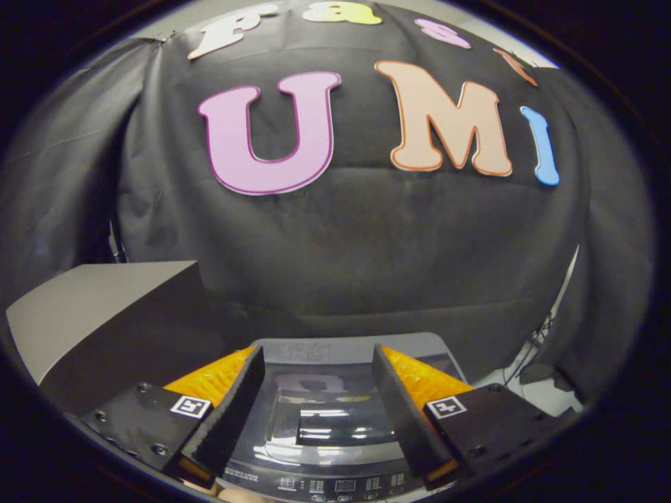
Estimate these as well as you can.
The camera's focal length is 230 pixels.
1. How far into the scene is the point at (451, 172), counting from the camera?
Maybe 0.267 m.
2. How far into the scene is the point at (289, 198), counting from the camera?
Maybe 0.286 m.
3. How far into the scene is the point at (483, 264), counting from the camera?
Maybe 0.315 m.
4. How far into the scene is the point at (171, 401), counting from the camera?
Maybe 0.052 m.
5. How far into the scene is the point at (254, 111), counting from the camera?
Maybe 0.240 m.
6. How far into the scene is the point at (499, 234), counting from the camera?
Maybe 0.298 m.
